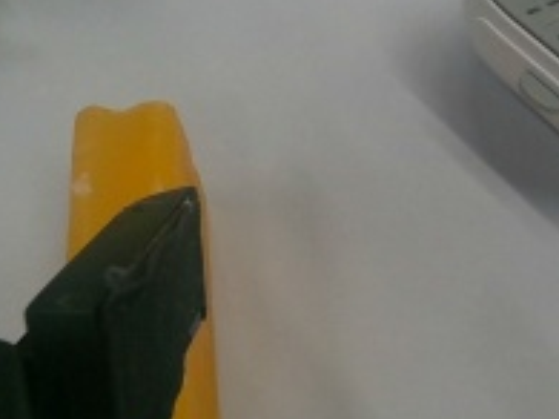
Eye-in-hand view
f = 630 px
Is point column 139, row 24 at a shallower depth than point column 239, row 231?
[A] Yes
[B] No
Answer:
B
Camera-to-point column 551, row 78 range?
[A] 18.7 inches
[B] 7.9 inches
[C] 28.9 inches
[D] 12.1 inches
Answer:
B
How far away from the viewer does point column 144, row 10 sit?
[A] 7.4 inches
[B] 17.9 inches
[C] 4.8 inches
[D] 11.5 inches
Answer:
D
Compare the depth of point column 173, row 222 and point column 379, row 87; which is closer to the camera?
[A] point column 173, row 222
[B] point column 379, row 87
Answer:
A
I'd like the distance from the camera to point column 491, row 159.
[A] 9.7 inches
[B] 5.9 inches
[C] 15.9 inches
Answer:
A
